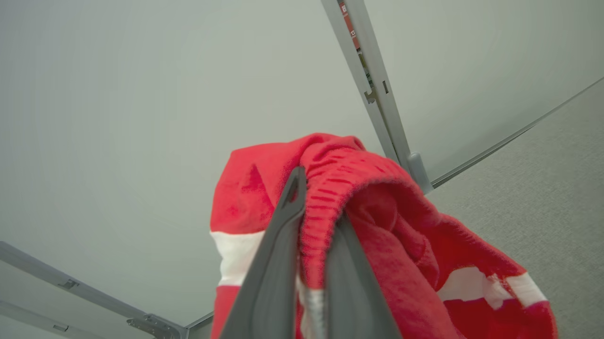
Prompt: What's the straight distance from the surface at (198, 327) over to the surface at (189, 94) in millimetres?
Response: 866 millimeters.

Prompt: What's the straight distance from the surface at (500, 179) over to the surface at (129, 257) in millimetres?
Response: 936 millimeters.

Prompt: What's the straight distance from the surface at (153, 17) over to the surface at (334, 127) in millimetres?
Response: 435 millimeters.

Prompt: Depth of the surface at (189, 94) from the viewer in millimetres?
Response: 485 millimeters.

